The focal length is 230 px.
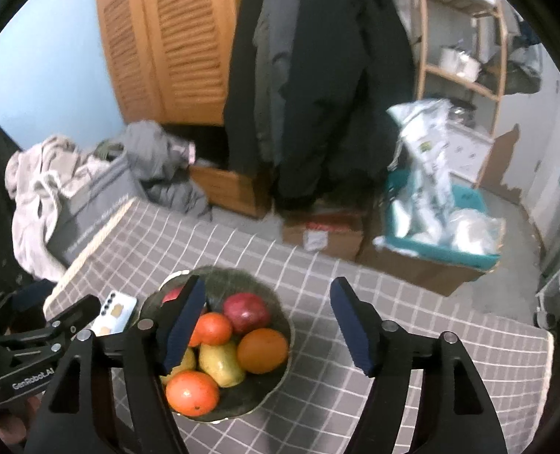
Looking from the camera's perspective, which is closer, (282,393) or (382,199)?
(282,393)

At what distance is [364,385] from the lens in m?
0.238

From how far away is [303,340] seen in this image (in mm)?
295

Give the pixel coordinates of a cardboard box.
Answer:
(324, 232)

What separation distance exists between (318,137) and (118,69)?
96.9 centimetres

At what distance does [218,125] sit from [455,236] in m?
0.784

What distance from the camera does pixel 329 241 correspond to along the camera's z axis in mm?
719

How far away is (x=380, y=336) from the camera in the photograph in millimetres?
71

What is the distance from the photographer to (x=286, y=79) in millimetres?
424

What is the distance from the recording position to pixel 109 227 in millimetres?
446

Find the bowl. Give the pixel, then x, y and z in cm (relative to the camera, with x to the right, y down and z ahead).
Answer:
[276, 386], at (-0.1, 18.7, 21.7)

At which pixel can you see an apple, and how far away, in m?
(246,312), 0.273 m

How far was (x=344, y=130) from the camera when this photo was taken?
1.764 ft

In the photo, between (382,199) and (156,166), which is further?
(156,166)

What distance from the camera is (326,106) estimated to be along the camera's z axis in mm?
415

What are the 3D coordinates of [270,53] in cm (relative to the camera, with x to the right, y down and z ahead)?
(-1.5, -38.2, 39.0)

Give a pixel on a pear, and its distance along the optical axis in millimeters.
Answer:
(221,364), 236 millimeters

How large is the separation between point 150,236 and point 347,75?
1.819ft

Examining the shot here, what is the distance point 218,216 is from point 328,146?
617 millimetres

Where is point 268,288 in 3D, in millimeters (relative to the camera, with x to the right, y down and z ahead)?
(-16, 88, 312)
